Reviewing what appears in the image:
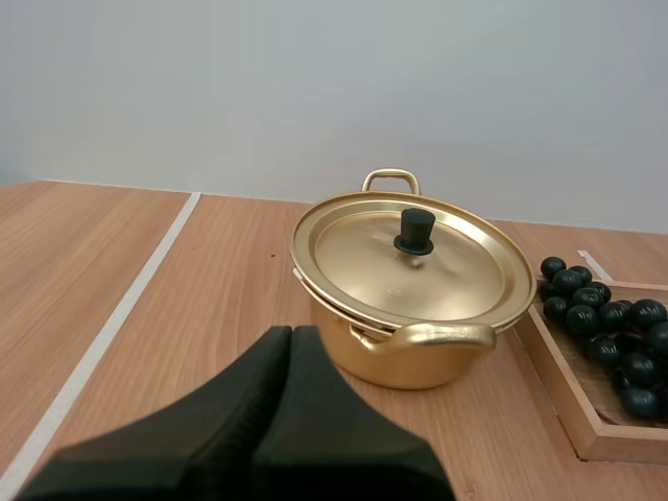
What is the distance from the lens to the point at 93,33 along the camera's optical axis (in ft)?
1.29

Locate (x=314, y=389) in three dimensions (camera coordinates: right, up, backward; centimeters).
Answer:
(-0.5, -2.8, -8.1)

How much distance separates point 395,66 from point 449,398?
0.32 metres

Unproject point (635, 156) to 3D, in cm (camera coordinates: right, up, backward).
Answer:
(33.9, 10.8, -46.4)

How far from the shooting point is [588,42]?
39.7 centimetres

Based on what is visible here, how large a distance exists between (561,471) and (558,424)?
34 millimetres

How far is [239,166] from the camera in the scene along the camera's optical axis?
0.47 m

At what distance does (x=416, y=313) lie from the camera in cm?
23.5

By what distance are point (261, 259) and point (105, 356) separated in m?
0.16

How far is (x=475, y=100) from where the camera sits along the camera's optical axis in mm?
429

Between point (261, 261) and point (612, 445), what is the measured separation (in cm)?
29.9

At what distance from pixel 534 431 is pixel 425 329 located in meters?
0.13

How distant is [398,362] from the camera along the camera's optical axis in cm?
24.9

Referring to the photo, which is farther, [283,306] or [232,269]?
[232,269]

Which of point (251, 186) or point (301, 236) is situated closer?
point (301, 236)

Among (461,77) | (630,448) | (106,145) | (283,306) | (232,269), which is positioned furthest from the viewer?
(106,145)

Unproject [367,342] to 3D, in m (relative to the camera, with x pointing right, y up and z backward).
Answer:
(0.015, -0.054, -0.233)

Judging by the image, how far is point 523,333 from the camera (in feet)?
1.07

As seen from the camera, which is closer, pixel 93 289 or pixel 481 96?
pixel 93 289

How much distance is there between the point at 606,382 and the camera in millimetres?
286

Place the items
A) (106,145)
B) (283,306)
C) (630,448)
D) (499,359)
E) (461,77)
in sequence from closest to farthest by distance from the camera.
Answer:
(630,448) → (499,359) → (283,306) → (461,77) → (106,145)

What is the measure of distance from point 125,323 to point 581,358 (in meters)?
0.35

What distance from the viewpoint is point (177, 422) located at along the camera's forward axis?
6.5 cm
